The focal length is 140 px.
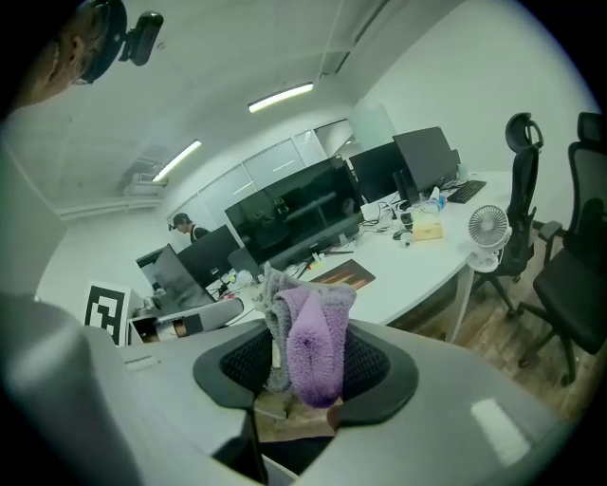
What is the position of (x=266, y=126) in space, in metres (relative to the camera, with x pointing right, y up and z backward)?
(-0.841, 2.651, -2.604)

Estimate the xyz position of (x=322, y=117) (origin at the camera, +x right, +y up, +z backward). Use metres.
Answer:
(0.456, 3.052, -2.722)

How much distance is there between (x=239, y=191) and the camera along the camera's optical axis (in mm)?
2938

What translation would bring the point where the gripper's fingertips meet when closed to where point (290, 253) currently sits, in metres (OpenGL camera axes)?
(-0.060, 0.010, -0.628)

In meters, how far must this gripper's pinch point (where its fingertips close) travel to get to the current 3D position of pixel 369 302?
0.373

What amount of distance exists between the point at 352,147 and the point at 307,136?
3.731 ft

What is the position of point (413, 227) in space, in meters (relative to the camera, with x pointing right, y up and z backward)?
(0.467, 0.077, -0.518)

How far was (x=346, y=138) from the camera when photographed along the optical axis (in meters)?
2.976

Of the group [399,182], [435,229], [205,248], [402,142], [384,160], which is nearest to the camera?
[435,229]

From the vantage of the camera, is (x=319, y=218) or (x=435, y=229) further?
(x=319, y=218)

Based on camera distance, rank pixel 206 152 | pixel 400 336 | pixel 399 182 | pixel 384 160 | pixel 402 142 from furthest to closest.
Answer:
pixel 206 152 > pixel 384 160 > pixel 399 182 > pixel 402 142 > pixel 400 336

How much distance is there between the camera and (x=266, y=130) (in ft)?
8.654

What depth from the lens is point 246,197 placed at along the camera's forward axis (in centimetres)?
62.3

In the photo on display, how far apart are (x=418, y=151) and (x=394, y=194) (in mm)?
408

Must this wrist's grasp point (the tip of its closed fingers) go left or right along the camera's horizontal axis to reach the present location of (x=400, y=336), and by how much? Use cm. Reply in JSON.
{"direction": "right", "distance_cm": 6.2}

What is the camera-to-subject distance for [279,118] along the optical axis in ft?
8.494

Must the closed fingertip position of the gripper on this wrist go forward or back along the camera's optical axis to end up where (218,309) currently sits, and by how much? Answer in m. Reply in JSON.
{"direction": "forward", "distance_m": 0.052}

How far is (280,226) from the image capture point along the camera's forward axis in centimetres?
68.7

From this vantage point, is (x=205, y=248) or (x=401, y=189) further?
(x=205, y=248)

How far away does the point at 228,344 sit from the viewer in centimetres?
6.0

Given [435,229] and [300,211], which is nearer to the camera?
[435,229]

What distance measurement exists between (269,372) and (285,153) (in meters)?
3.540

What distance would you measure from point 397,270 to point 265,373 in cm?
50.9

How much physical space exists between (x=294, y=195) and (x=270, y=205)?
0.122 m

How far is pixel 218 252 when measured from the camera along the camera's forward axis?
114.3 centimetres

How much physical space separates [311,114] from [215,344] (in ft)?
13.390

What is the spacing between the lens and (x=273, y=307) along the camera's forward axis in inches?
3.71
